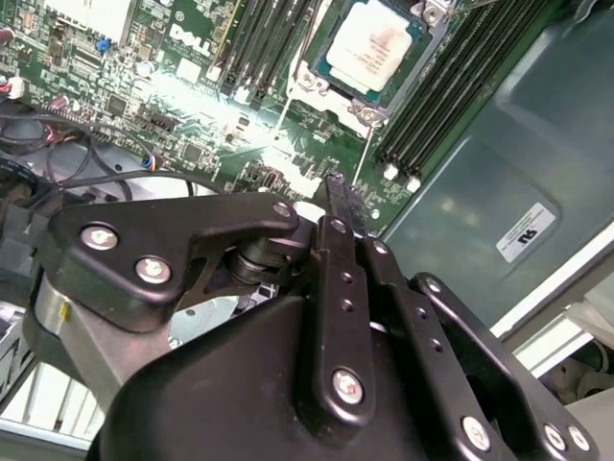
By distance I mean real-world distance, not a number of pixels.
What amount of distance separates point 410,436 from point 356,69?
22.2cm

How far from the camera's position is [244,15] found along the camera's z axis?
0.228m

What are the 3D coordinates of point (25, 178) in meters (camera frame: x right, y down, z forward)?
(-0.170, -0.031, 0.228)

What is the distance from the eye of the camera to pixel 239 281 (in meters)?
0.108

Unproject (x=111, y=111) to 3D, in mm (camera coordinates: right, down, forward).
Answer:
(-134, -81, 262)

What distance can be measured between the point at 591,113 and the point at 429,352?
0.562 feet

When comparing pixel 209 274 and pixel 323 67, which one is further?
pixel 323 67

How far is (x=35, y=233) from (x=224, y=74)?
15.0 centimetres

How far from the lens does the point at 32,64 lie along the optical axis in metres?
0.245

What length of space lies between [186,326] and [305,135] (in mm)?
156

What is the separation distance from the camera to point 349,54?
236mm

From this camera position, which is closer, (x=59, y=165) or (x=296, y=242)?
(x=296, y=242)

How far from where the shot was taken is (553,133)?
198 mm

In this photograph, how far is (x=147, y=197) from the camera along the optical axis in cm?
31.4

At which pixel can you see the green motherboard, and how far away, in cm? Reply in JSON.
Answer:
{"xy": [193, 107], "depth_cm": 26.1}

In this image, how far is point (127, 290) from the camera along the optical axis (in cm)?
6.5

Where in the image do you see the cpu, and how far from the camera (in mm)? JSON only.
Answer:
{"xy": [374, 43], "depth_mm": 233}

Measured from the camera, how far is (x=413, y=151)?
0.901 feet

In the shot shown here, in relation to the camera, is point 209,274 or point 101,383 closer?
point 101,383
